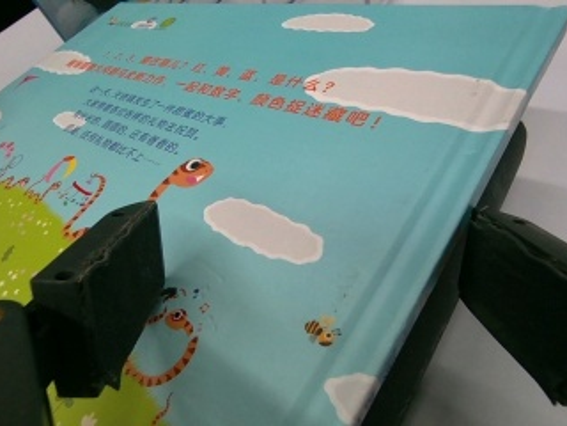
**How far off is the book seen at (303, 160) from whoever took this picture?
a) 10 inches b) 5 inches**
b

**I want to know how far the surface at (314, 288) is from the camera. No need to be exact.**
4 inches

**Let me know the depth of the surface at (303, 153). No need to be exact.**
5 inches

